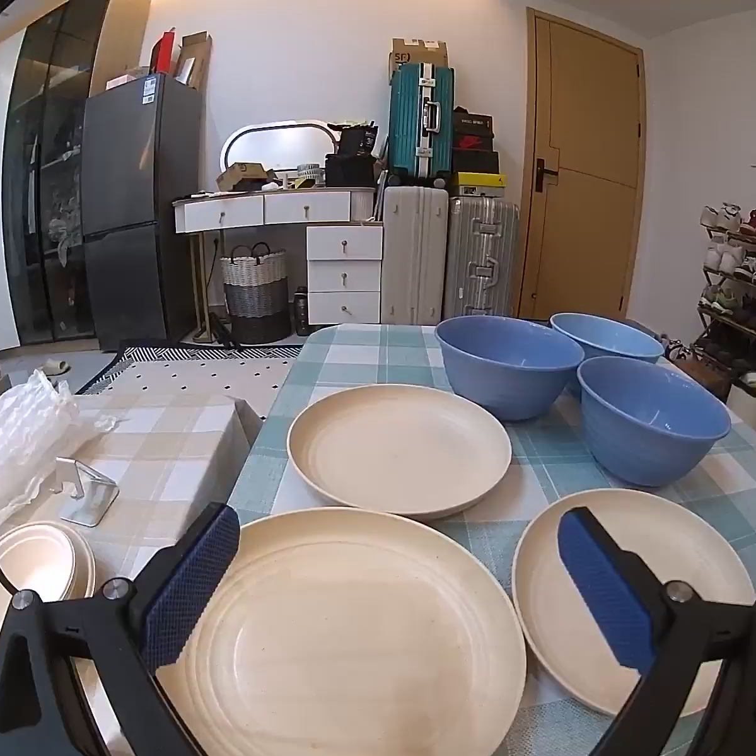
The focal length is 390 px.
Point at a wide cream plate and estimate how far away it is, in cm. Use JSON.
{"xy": [409, 451], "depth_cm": 42.6}
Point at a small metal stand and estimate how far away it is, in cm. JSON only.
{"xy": [94, 490], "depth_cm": 43.9}
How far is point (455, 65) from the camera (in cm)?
188.8
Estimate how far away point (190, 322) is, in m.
2.273
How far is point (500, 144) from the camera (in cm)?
220.1
